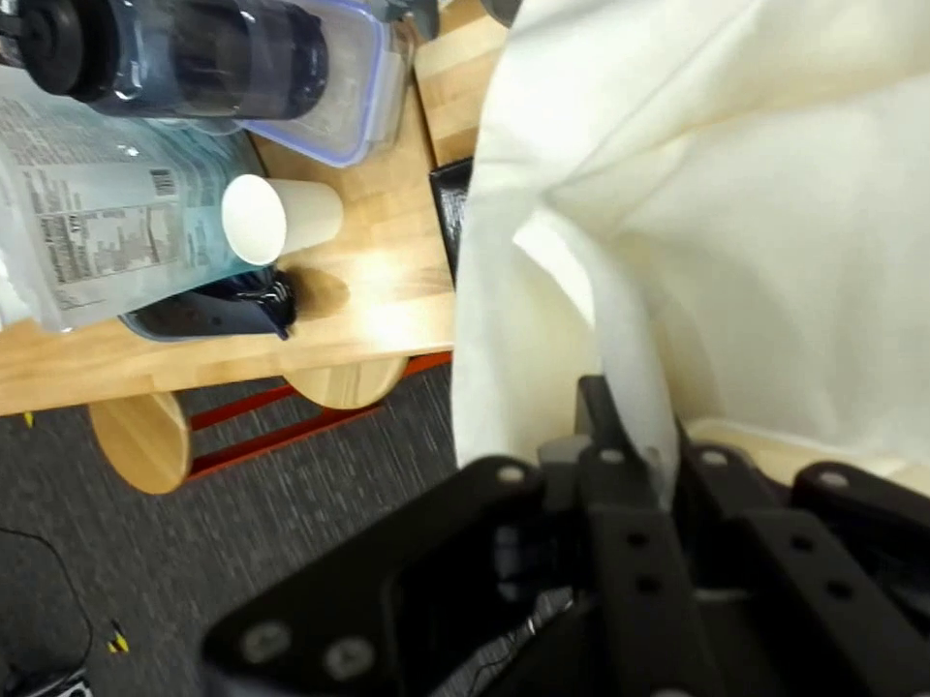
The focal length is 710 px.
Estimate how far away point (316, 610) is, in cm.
8.7
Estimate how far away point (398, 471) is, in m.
2.37
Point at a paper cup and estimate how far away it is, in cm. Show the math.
Location: (282, 214)
Opposite edges: (222, 215), (338, 230)
Size in the image = sqrt((338 - 222)^2 + (230 - 215)^2) = 117 px
Physical size ≈ 10.8 cm
Depth = focal length * physical size / size in the image = 710 * 10.8 / 117 = 65.5 cm
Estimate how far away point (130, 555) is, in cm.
343.8
